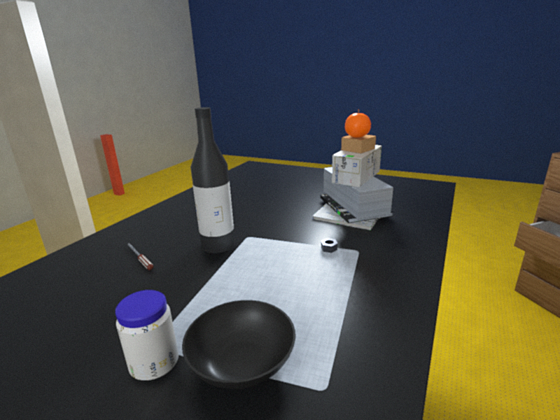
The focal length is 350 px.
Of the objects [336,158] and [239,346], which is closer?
[239,346]

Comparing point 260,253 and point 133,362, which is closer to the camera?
point 133,362

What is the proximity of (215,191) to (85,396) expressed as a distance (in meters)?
0.400

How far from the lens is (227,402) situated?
1.391 ft

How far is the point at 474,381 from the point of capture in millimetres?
1233

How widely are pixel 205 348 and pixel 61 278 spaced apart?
1.265 feet

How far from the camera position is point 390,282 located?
2.096 feet

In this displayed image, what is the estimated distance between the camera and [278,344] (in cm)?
48.8

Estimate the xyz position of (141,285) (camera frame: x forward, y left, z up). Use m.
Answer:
(0.657, 0.261, -0.142)

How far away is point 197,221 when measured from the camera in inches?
36.03

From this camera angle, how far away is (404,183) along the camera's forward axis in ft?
3.725

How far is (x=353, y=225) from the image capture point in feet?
2.813

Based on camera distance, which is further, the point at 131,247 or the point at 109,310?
the point at 131,247

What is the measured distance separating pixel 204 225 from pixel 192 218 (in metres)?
0.209

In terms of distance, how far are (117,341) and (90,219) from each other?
1.194m

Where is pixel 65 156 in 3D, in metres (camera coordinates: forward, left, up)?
(1.405, 0.867, 0.216)

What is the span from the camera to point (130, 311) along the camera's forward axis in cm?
42.9
